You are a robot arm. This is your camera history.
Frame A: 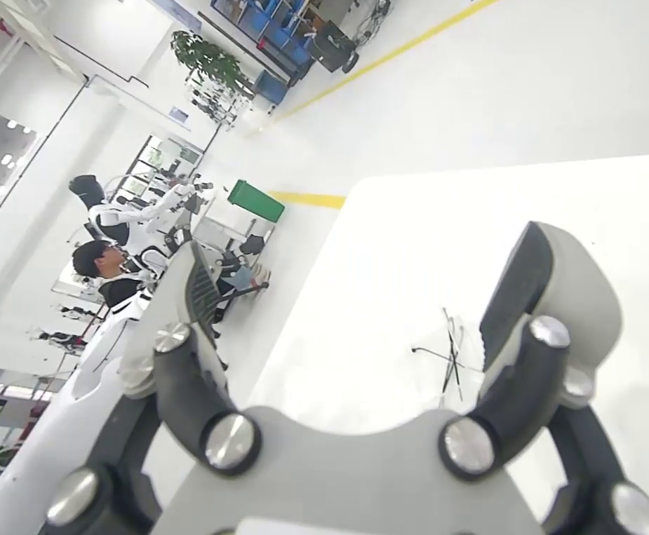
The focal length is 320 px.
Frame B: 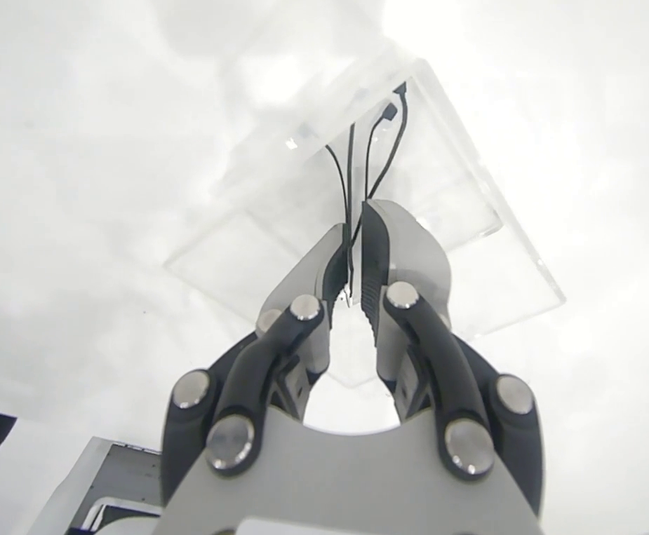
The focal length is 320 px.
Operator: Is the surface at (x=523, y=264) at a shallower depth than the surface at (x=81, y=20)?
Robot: nope
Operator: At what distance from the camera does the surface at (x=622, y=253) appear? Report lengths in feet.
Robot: Roughly 0.4ft.
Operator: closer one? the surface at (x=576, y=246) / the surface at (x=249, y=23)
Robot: The surface at (x=249, y=23) is closer to the camera.
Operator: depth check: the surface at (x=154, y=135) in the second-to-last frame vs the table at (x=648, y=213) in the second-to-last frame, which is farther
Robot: It's the surface at (x=154, y=135) in the second-to-last frame.
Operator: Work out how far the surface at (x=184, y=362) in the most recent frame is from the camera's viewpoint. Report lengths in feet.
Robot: Roughly 0.7ft from the viewpoint.
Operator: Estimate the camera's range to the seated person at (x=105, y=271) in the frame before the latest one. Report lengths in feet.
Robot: Approximately 7.2ft.
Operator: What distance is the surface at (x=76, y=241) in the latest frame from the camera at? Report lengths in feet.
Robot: Approximately 0.5ft.
